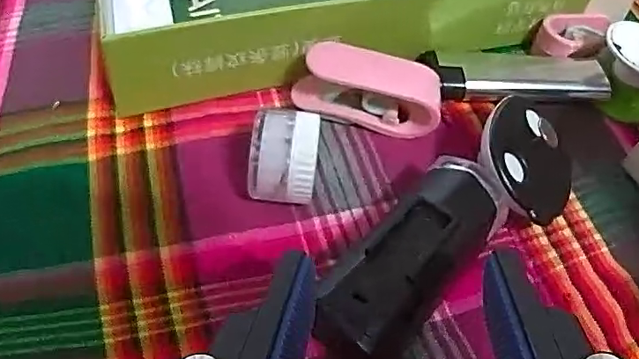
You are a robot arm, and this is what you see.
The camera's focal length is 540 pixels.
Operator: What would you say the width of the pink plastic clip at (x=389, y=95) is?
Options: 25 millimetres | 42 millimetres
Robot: 25 millimetres
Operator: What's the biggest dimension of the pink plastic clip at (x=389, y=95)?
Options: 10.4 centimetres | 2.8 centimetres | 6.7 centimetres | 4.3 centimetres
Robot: 4.3 centimetres
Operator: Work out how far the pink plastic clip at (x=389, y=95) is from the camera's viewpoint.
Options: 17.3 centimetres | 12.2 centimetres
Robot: 17.3 centimetres
